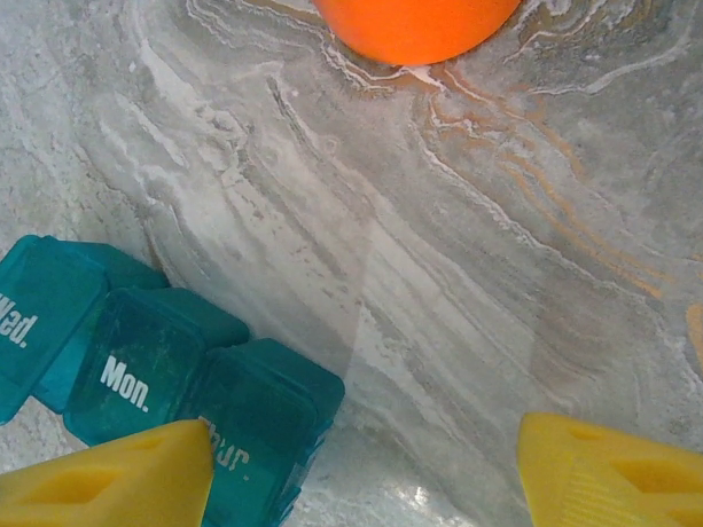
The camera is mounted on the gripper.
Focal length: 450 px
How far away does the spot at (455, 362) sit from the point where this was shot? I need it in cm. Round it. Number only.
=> 10
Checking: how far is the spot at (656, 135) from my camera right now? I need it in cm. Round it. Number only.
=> 9
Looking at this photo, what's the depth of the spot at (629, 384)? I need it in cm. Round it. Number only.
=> 9
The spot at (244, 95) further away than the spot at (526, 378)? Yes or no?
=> Yes
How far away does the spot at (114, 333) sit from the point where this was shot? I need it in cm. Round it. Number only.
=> 10
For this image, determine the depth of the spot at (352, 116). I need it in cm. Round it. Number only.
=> 11
